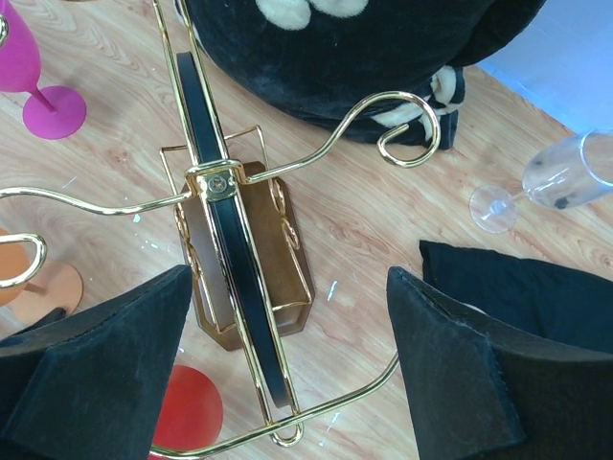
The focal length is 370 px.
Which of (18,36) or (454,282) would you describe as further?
(454,282)

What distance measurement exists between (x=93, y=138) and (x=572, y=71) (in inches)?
24.97

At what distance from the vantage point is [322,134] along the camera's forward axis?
1.657ft

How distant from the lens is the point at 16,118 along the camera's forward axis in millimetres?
461

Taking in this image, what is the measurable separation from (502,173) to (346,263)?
0.863 feet

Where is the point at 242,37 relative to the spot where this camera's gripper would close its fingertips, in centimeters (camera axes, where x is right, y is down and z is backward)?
(-4.9, -19.3, -19.0)

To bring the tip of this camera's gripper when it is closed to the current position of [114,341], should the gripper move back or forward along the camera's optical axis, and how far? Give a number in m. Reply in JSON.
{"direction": "back", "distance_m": 0.059}

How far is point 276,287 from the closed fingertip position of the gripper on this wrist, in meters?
0.28

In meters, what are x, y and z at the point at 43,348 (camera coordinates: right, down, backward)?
(-0.049, 0.023, -0.070)

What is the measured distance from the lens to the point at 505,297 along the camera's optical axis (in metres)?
0.44

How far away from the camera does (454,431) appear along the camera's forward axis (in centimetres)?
8.6

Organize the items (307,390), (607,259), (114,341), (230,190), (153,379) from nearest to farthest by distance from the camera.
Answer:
(114,341), (153,379), (230,190), (307,390), (607,259)

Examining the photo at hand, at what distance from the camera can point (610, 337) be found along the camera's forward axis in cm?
45.0

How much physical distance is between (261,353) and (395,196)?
0.35 meters

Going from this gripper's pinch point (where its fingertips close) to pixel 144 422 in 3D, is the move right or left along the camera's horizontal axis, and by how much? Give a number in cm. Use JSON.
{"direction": "left", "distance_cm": 4.0}

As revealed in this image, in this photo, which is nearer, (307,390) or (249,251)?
(249,251)

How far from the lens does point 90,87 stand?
1.583ft

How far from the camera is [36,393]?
6.5cm

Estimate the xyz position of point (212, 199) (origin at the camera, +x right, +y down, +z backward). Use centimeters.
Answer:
(-4.2, -1.3, -17.0)

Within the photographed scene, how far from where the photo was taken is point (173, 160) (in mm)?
472

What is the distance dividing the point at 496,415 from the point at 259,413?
0.40 m

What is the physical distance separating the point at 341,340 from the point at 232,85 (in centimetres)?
36.3

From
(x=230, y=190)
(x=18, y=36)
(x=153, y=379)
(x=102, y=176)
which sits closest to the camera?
(x=153, y=379)

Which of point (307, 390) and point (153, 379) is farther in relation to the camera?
point (307, 390)

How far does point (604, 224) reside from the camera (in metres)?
0.52

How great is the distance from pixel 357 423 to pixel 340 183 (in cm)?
29.0

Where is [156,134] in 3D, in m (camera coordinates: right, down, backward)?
(-0.189, -0.119, -0.478)
